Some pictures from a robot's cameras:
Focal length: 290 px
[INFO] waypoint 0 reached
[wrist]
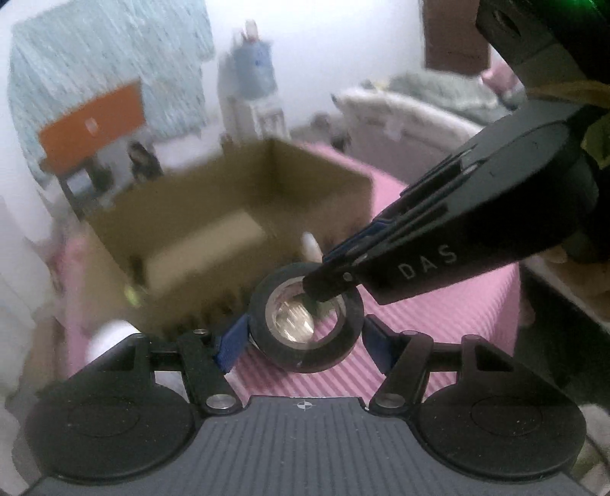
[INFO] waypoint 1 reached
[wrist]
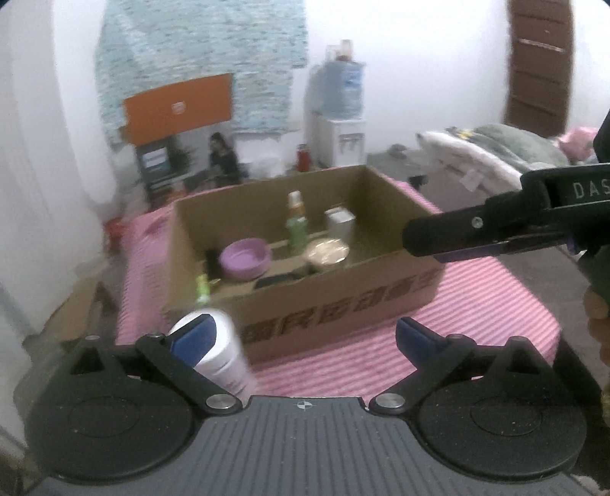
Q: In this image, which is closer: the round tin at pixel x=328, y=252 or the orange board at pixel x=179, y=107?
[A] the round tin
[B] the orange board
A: [A] the round tin
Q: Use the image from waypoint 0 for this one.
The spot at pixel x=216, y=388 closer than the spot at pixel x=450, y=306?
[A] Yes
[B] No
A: [A] Yes
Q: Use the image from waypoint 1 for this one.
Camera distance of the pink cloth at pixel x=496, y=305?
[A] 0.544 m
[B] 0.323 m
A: [B] 0.323 m
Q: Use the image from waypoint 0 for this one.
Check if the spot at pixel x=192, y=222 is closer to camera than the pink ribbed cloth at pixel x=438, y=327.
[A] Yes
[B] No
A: [B] No
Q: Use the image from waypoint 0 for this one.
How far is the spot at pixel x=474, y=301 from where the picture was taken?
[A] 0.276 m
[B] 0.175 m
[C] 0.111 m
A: [A] 0.276 m
